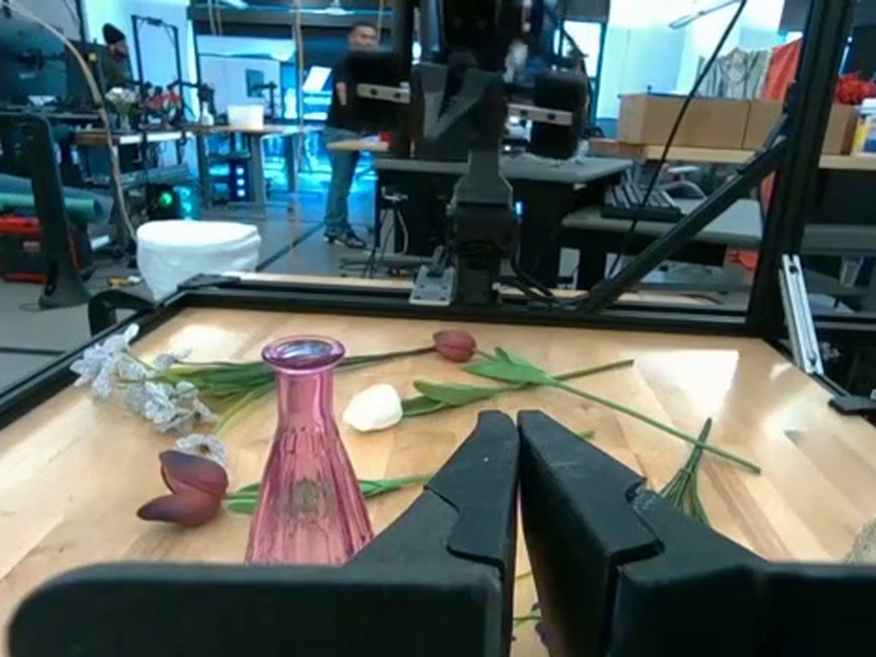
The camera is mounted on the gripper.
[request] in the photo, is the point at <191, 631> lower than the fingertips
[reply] yes
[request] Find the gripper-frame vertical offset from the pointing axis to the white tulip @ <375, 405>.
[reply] 6.1 in down
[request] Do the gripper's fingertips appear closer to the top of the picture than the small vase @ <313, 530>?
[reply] yes
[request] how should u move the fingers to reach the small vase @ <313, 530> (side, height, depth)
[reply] 2.7 in left, then 3.8 in down, then 4.1 in forward
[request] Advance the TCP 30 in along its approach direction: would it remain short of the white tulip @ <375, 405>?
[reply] no
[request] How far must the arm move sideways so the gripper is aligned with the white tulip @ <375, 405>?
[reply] 3.0 in left
